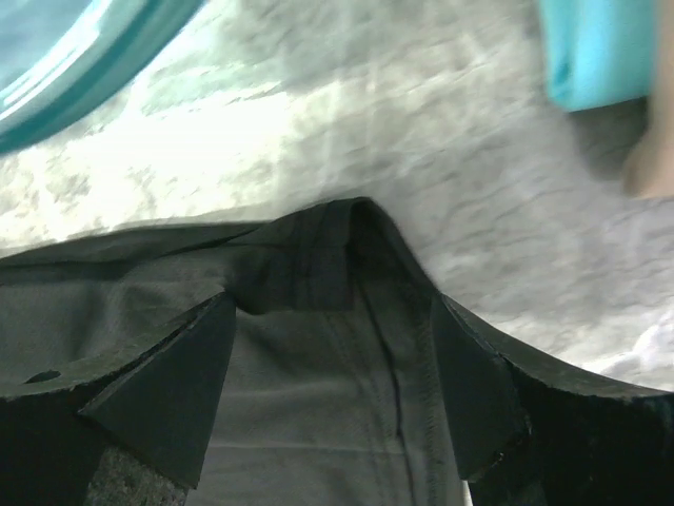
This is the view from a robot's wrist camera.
Question: Can you estimate how far the point at [207, 150] is from the point at [154, 99] (cm)?
Answer: around 2.2 cm

Question: Report the depth value at the point at [238, 125]. I need it in cm.
Answer: around 13.3 cm

Question: Give me the depth of the point at [154, 99]. I need it in cm.
Answer: around 13.2 cm

Question: Depth to the point at [296, 90], please. I need it in cm.
Answer: around 12.6 cm

